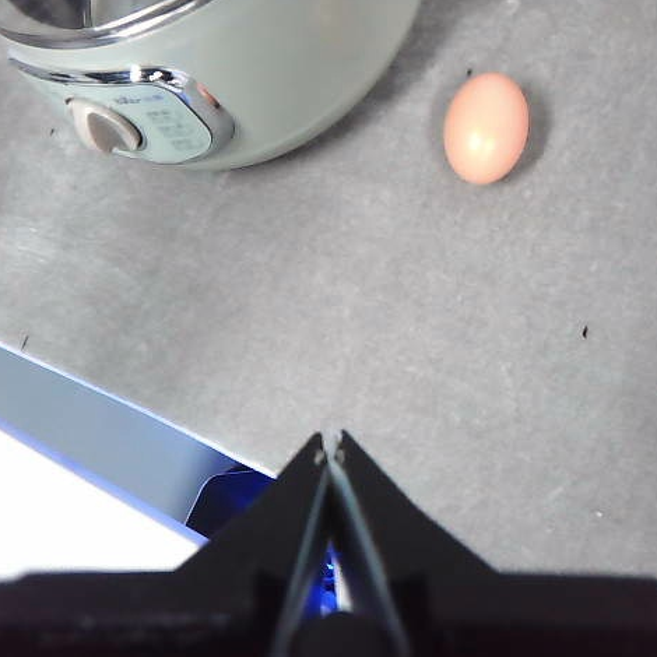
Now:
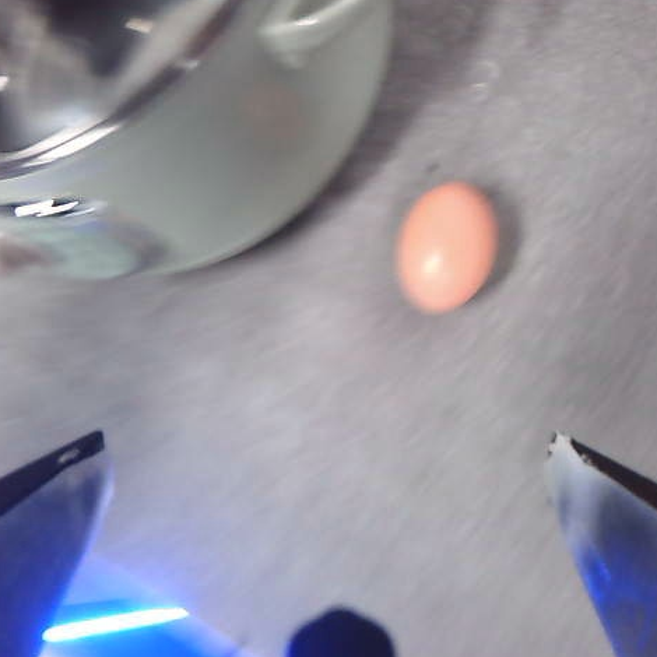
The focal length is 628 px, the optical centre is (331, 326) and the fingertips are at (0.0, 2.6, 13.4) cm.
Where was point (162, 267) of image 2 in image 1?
[231, 153]
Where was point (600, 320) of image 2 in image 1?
[622, 189]
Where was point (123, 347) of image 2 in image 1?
[190, 239]
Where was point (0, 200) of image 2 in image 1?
[93, 69]
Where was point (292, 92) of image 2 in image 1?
out of view
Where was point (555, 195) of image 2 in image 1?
[580, 88]
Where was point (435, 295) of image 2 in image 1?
[476, 170]
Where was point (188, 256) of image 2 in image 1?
[254, 141]
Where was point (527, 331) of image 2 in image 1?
[559, 201]
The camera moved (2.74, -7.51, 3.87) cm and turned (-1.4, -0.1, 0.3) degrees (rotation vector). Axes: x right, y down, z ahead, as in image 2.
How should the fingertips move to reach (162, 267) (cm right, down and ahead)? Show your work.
In image 1: (231, 153)
Lens distortion: small
With the camera's turn undone = (231, 153) rotated by (1.4, 0.1, -0.3) degrees = (230, 137)
Shift in y = 137 - 267 = -130 px
Pixels from centre = 137 - 326 = -189 px
Depth = (focal length · move down - pixels from centre · move ahead) / shift = (628 · (-7.51) - (-189) · 3.87) / (-130) = (-4716.28 - (-731.43)) / (-130) = -3984.85 / (-130) = 30.7 cm
Right of the camera = (x - centre x) · depth / focal length = (162 - 331) · 30.7 / 628 = -8.3 cm
Down from the camera = (y - centre y) · depth / focal length = (267 - 326) · 30.7 / 628 = -2.9 cm
Offset = (right, down, depth) - fingertips = (-8.3, -2.9, 30.7) - (0.0, 2.6, 13.4) = (-8.3, -5.5, 17.3) cm
Between the fingers? no
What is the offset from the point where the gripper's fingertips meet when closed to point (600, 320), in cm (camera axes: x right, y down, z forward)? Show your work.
In image 1: (622, 189)
Lens distortion: small
With the camera's turn undone = (622, 189) rotated by (1.4, 0.1, -0.3) degrees = (624, 171)
Shift in y = 171 - 320 = -149 px
Pixels from centre = 171 - 326 = -155 px
Depth = (focal length · move down - pixels from centre · move ahead) / shift = (628 · (-7.51) - (-155) · 3.87) / (-149) = (-4716.28 - (-599.85)) / (-149) = -4116.43 / (-149) = 27.6 cm
Right of the camera = (x - centre x) · depth / focal length = (600 - 331) · 27.6 / 628 = 11.8 cm
Down from the camera = (y - centre y) · depth / focal length = (320 - 326) · 27.6 / 628 = -0.3 cm
Offset = (right, down, depth) - fingertips = (11.8, -0.3, 27.6) - (0.0, 2.6, 13.4) = (11.8, -2.9, 14.2) cm
Between the fingers? no
